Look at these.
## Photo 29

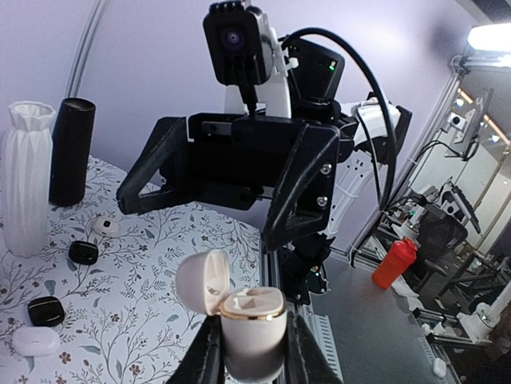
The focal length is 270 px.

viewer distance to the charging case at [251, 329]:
7.2 cm.
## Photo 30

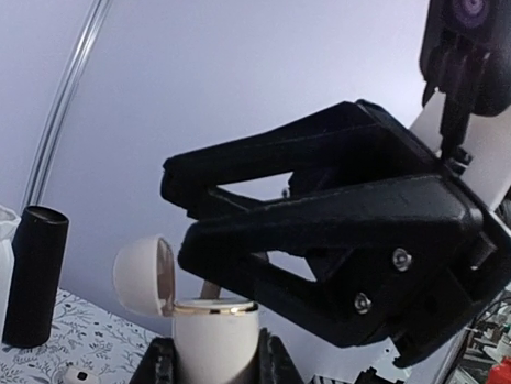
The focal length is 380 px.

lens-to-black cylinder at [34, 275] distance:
45.8 cm.
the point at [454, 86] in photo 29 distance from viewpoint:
62.8 cm.
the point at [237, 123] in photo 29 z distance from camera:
17.7 cm.
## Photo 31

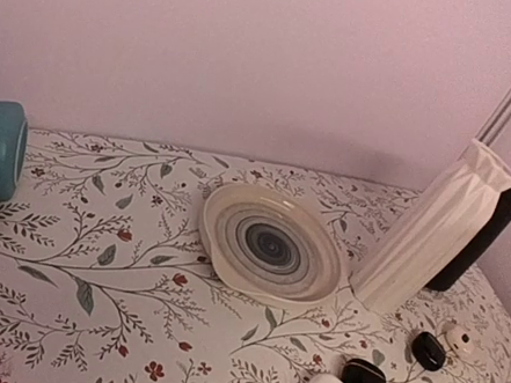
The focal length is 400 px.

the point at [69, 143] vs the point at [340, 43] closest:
The point at [69, 143].
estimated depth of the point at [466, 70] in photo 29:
56.5 cm.
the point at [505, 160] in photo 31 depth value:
76.8 cm.
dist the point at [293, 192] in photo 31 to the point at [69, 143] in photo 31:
33.2 cm.
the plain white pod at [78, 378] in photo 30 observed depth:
43.4 cm.
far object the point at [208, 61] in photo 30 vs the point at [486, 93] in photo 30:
The point at [208, 61] in photo 30.
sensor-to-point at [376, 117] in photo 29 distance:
37.7 cm.
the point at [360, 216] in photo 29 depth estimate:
82.7 cm.
